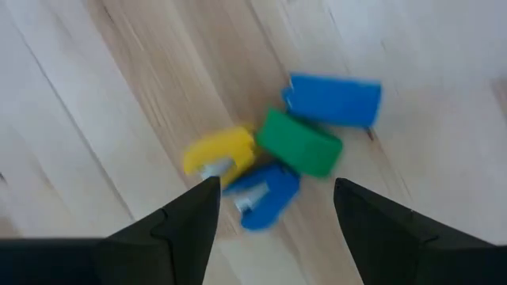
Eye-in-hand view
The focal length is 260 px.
Question: Vertically, in the gripper's view, how far is the blue stapler from the jaws' center line, in m? No need to be exact.
Answer: up 0.04

Question: In which direction and by how much should the end effector translate sideways to align with the blue stapler, in m? No need to be exact.
Answer: right 0.02

Question: Depth reading at the blue stapler, in m? No need to be exact.
Answer: 0.10

